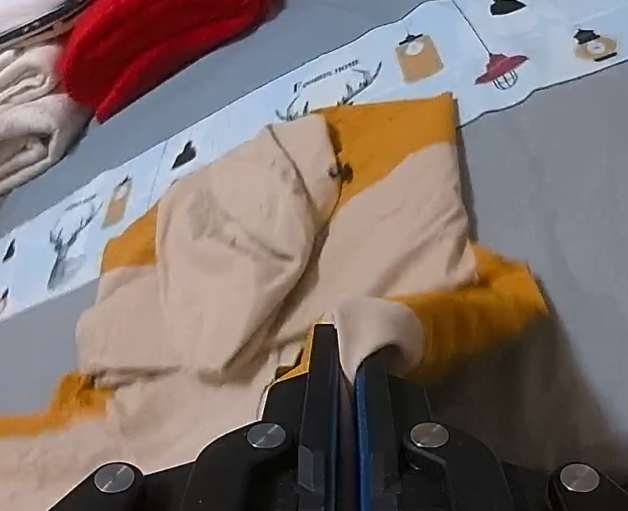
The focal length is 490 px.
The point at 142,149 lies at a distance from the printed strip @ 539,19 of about 0.786 m.
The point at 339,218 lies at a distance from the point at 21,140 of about 1.119 m.
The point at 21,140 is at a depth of 1.188 m.
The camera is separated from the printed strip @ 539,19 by 0.582 m.
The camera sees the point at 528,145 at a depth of 0.486 m.
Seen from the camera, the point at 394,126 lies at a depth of 0.582 m.
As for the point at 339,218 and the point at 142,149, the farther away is the point at 142,149.
